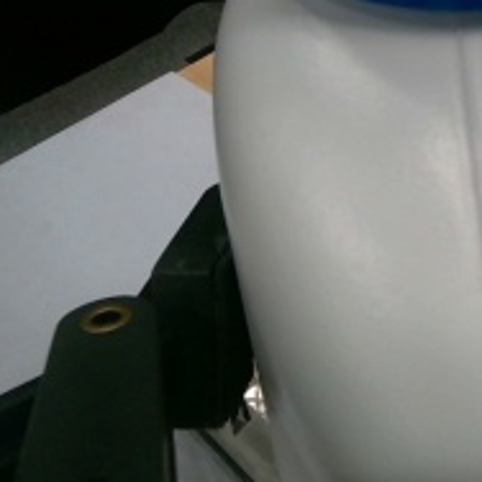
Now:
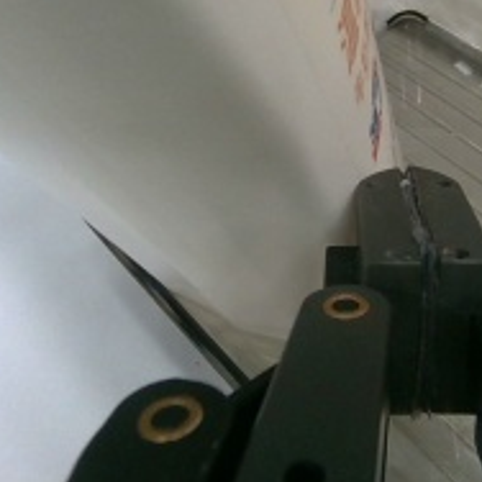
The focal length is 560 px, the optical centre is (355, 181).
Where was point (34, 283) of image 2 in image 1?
hidden
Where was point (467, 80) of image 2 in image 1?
hidden
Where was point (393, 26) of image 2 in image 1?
hidden
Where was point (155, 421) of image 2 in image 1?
on the gripper
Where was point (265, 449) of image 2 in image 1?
on the gripper
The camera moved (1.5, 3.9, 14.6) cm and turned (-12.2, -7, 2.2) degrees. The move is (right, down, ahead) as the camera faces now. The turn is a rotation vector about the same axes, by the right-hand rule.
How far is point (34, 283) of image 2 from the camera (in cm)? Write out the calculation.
Match in image 1: hidden, so can't triangulate
Depth ≈ 20.4 cm
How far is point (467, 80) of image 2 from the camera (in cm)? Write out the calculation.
Match in image 1: hidden, so can't triangulate
Depth ≈ 22.6 cm
